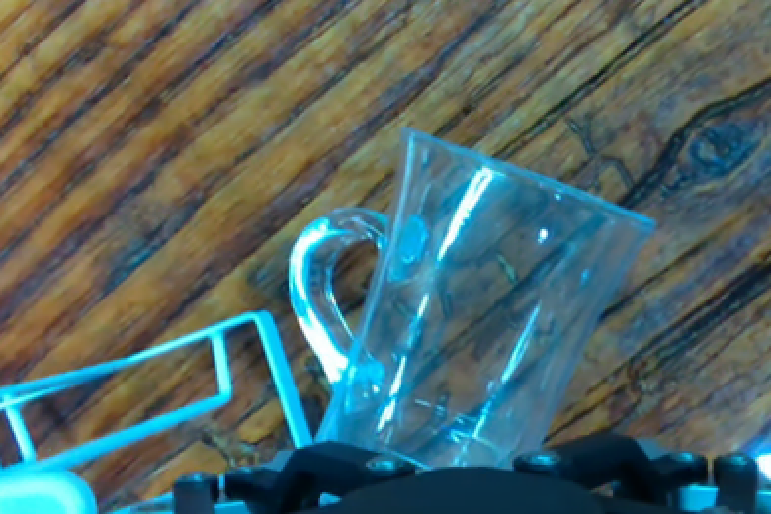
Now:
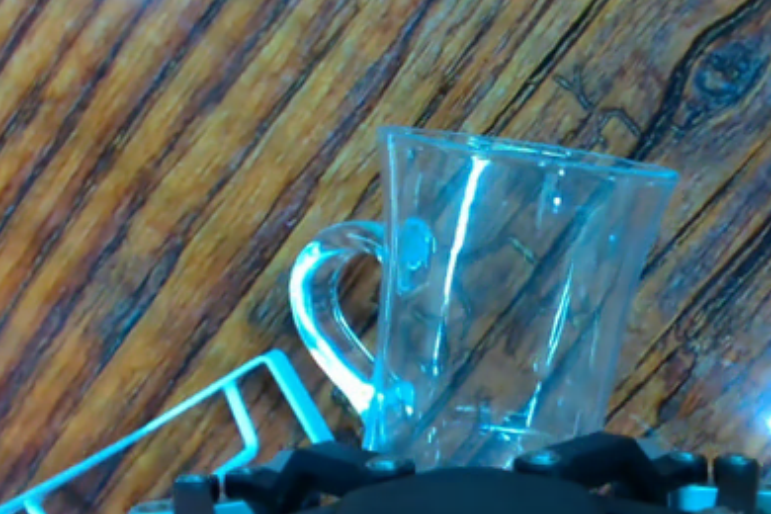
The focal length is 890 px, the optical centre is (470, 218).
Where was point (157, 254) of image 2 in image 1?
[177, 203]
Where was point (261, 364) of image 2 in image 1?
[250, 322]
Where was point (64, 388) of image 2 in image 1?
[65, 307]
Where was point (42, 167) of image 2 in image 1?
[92, 103]
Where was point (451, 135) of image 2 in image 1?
[465, 151]
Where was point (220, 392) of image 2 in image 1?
[206, 340]
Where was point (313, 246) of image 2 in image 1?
[321, 223]
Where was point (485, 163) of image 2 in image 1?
[488, 182]
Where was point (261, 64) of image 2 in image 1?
[309, 53]
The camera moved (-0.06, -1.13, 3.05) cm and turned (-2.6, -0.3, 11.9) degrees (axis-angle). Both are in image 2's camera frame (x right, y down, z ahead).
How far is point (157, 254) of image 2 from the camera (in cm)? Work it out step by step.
In image 1: (177, 203)
Lens distortion: small
Corrected for the turn = (177, 203) rotated by (2.6, 0.3, -11.9) degrees = (181, 223)
Shift in y = 223 - 254 = -31 px
Pixels from centre = 223 - 218 = 5 px
Depth = (focal length * move down - pixels from centre * move ahead) / shift = (890 * (-1.13) - 5 * 3.05) / (-31) = (-1005.7 - 15.25) / (-31) = -1020.95 / (-31) = 32.9 cm
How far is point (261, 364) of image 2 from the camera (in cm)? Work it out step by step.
In image 1: (250, 322)
Lens distortion: small
Corrected for the turn = (250, 322) rotated by (2.6, 0.3, -11.9) degrees = (278, 324)
Shift in y = 324 - 364 = -40 px
Pixels from centre = 324 - 218 = 106 px
Depth = (focal length * move down - pixels from centre * move ahead) / shift = (890 * (-1.13) - 106 * 3.05) / (-40) = (-1005.7 - 323.3) / (-40) = -1329 / (-40) = 33.2 cm
